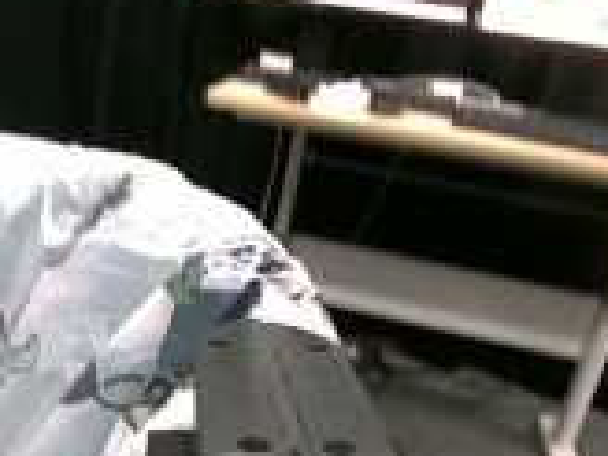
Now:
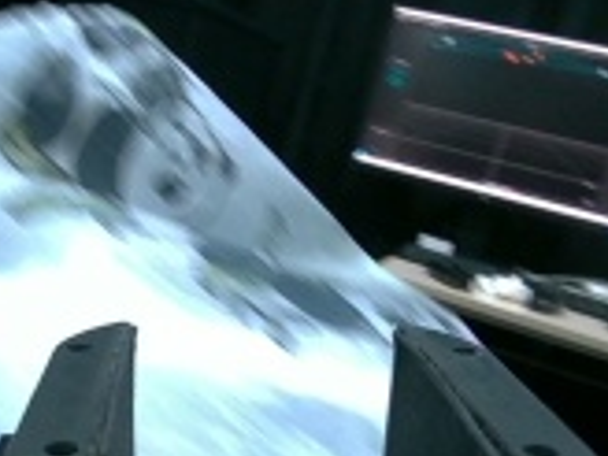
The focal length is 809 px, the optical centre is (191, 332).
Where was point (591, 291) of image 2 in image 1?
[433, 88]
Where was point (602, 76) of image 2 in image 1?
out of view
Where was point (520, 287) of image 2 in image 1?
[362, 93]
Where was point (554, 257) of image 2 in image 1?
[395, 59]
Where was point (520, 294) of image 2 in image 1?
[363, 101]
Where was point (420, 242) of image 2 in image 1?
[260, 60]
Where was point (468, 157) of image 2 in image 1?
out of view
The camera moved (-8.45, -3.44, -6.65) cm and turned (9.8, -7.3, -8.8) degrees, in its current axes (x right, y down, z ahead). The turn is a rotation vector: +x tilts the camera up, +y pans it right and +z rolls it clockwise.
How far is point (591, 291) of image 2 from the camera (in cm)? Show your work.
Same point in image 1: (433, 88)
Lens distortion: small
Without the rotation = (433, 88) rotated by (-9.8, 7.3, 8.8) degrees = (565, 272)
Parallax in x = 565 − 591 = -26 px
Pixels from centre = 565 − 191 = 374 px
Depth = (focal length × move right − pixels from centre × move ahead) ÷ parallax = (809 × (-8.45) − 374 × (-6.65)) ÷ (-26) = (-6836.05 − (-2487.1)) ÷ (-26) = -4348.95 ÷ (-26) = 167.3 cm
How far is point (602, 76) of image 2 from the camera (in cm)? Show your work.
Same point in image 1: out of view, so can't triangulate
Estimated depth ≈ 161.9 cm
